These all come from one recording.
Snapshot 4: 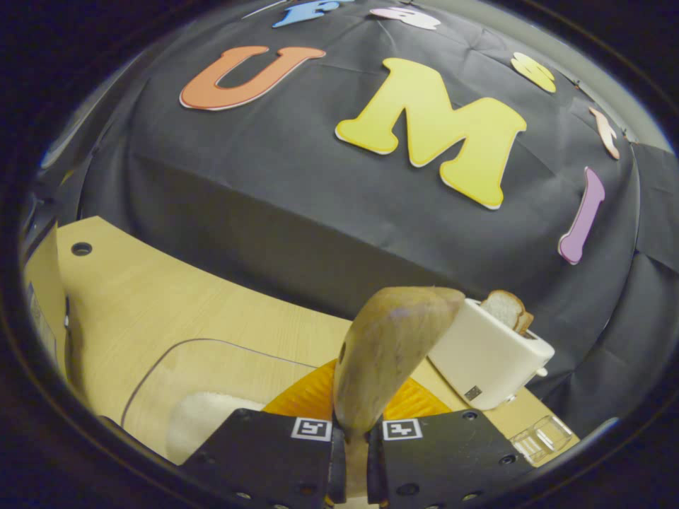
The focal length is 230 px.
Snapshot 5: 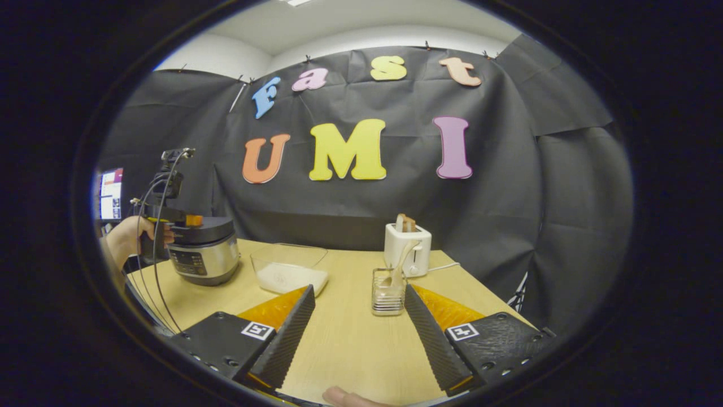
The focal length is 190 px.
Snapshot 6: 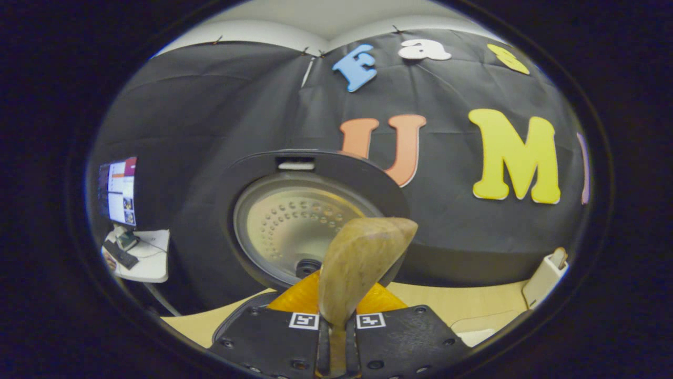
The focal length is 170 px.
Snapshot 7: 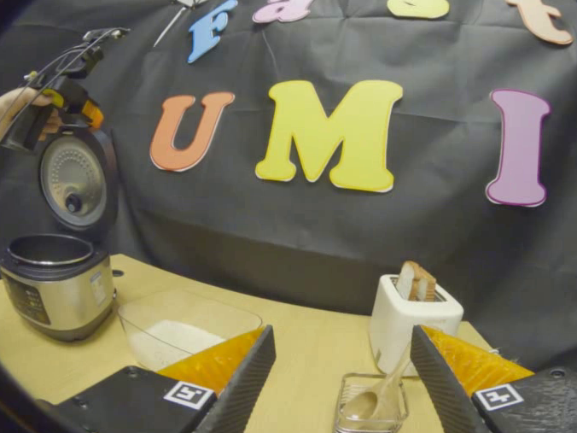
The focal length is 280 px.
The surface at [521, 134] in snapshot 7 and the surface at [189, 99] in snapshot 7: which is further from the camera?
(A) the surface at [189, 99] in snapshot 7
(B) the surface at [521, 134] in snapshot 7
(A) the surface at [189, 99] in snapshot 7
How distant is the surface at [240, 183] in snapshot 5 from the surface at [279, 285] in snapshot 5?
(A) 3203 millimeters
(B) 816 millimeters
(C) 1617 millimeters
(B) 816 millimeters
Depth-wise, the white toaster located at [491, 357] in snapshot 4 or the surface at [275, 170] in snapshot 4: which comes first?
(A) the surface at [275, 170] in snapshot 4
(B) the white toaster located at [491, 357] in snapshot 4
(B) the white toaster located at [491, 357] in snapshot 4
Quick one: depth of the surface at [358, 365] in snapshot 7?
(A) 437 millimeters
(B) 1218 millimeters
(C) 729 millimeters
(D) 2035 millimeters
(A) 437 millimeters
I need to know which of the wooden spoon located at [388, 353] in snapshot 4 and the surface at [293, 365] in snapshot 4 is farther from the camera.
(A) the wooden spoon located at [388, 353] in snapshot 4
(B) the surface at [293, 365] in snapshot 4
(B) the surface at [293, 365] in snapshot 4
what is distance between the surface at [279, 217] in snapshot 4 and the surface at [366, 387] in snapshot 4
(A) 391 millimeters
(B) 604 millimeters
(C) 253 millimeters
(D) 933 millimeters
(A) 391 millimeters
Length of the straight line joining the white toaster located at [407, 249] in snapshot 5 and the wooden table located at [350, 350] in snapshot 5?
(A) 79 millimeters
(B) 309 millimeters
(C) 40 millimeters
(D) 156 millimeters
(B) 309 millimeters
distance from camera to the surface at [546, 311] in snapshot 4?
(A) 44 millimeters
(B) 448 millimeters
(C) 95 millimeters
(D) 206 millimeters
(B) 448 millimeters
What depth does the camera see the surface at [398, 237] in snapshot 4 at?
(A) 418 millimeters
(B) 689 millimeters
(A) 418 millimeters
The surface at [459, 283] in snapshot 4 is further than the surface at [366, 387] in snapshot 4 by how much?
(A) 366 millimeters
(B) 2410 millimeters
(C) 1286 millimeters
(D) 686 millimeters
(A) 366 millimeters
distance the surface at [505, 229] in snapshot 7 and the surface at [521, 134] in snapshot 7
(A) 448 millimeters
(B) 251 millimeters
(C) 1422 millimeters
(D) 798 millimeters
(B) 251 millimeters
